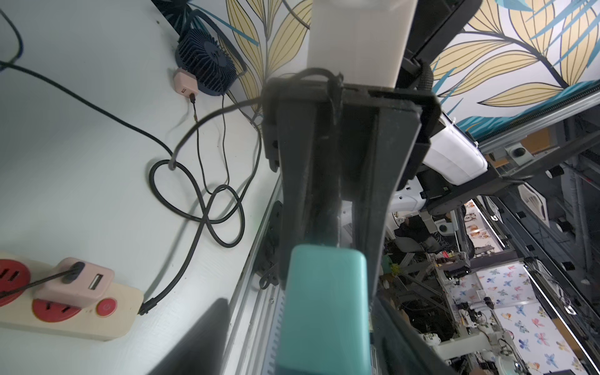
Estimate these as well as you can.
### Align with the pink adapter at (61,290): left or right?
left

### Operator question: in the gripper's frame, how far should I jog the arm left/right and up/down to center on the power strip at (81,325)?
left: 20.9 cm / down: 11.3 cm

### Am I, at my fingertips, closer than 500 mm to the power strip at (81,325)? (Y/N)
Y

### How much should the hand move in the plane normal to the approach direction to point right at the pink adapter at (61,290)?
left: 19.3 cm / down: 5.9 cm

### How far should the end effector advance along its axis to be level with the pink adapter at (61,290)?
5.3 cm

